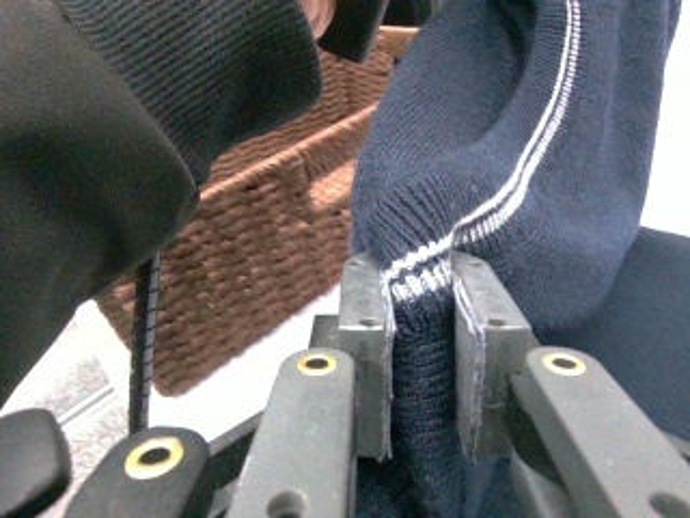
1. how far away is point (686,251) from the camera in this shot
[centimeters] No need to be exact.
30 cm.
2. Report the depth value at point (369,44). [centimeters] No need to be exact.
20 cm.
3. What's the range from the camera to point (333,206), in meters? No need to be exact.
0.34 m.
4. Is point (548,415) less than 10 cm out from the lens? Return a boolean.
True
